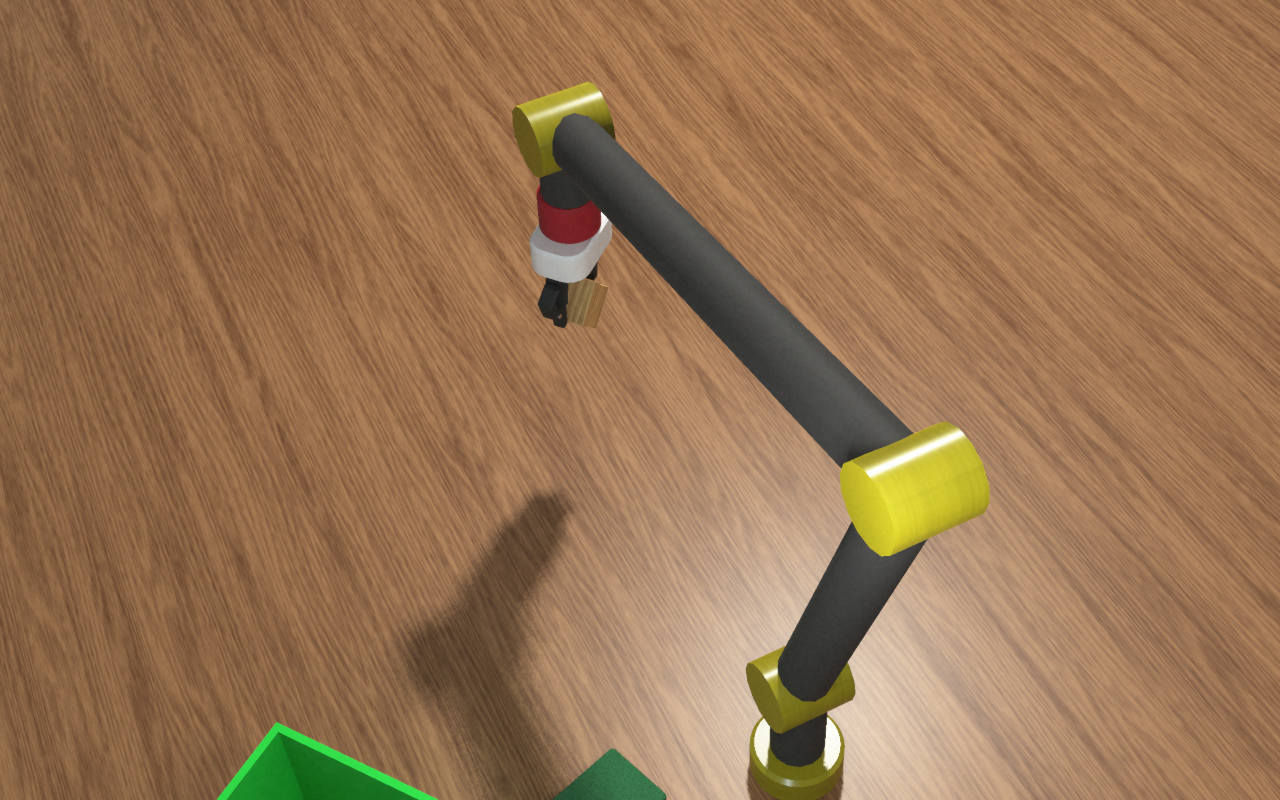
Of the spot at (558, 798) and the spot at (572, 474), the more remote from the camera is the spot at (572, 474).
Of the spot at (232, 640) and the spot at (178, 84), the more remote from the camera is the spot at (178, 84).
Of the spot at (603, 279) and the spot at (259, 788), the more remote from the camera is the spot at (603, 279).
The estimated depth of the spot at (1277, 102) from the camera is 2.08 m.
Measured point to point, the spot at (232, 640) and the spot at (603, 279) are 0.60 m apart.
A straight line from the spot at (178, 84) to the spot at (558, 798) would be 1.23 m long.
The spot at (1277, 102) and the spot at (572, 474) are 1.05 m apart.
